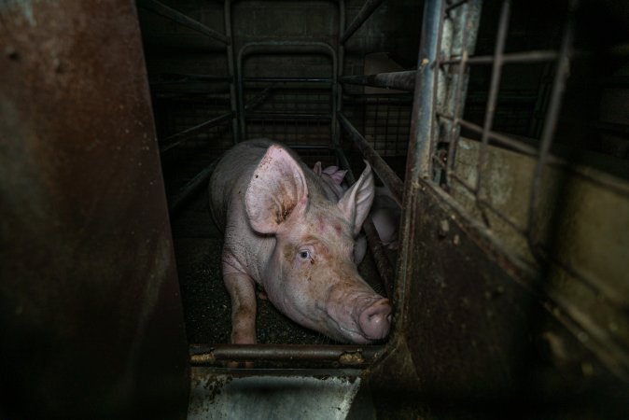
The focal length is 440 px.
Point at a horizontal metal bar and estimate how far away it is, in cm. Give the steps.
Pixel: (282, 354)
Endpoints: (190, 352), (383, 350)
Size in pixels = sqrt((383 - 190)^2 + (352 - 350)^2) = 193 px
True size ≈ 44.0 cm
Distance from the camera = focal length * true size / size in pixels = 440 * 44.0 / 193 = 100.3 cm
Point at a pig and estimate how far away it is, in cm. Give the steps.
Pixel: (294, 244)
Endpoints: (232, 148), (356, 343)
Size in pixels = sqrt((356 - 232)^2 + (343 - 148)^2) = 231 px
True size ≈ 70.7 cm
Distance from the camera = focal length * true size / size in pixels = 440 * 70.7 / 231 = 134.7 cm
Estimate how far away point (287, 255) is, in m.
1.32
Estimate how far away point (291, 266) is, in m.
1.30
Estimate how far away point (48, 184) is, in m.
0.61
